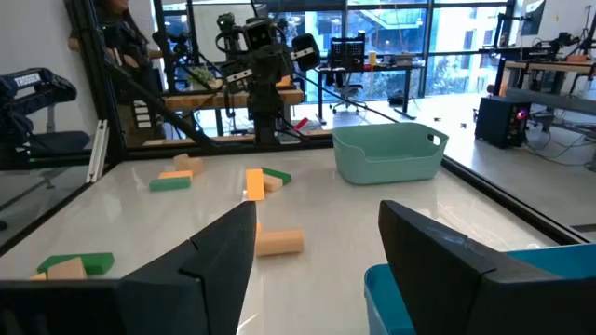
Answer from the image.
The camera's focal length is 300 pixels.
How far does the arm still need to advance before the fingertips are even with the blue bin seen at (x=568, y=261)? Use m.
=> About 0.123 meters.
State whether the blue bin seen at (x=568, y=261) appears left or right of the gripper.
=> Confirmed: right.
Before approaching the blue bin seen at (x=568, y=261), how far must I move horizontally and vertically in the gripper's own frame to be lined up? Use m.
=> Move 0.231 meters to the right and 0.118 meters down.
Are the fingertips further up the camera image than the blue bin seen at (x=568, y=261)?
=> Yes.
